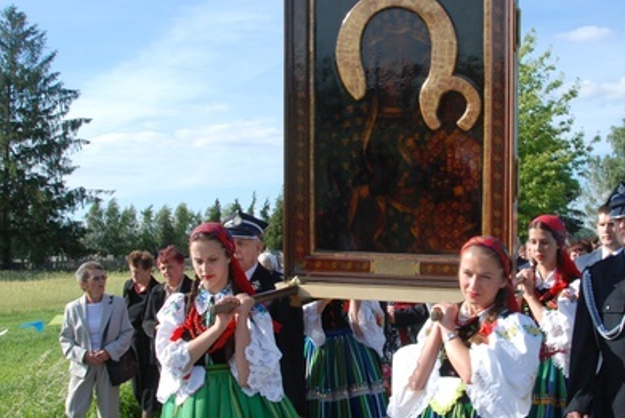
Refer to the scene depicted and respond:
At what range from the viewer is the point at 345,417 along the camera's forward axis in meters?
5.63

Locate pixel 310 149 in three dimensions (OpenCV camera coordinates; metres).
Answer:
(-0.01, -0.32, 4.69)

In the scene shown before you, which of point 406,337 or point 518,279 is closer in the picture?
point 518,279

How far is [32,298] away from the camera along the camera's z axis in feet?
92.8

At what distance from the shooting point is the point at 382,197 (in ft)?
14.9

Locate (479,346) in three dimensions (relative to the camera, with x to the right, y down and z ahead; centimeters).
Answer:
(73, 60, 368)

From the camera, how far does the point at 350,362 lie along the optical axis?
5.80 metres

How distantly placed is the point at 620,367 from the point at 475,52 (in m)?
1.77

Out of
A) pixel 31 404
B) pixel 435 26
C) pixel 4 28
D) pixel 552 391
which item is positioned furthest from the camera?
pixel 4 28

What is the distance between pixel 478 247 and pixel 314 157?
1.25 meters

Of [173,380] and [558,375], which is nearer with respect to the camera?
[173,380]

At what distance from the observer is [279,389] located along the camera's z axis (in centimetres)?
450

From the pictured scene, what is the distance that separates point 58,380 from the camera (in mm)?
11169

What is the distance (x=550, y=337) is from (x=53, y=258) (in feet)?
177

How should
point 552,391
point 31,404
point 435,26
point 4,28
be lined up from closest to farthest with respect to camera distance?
1. point 435,26
2. point 552,391
3. point 31,404
4. point 4,28

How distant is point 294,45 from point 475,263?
1.68 metres

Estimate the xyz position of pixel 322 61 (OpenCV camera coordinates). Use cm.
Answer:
(6, -80, 468)

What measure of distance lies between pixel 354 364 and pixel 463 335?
6.97ft

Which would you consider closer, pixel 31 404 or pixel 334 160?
pixel 334 160

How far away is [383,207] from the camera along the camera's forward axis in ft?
14.9

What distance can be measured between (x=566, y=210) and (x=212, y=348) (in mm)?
35152

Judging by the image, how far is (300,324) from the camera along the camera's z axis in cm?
526

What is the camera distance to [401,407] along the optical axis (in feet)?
12.8
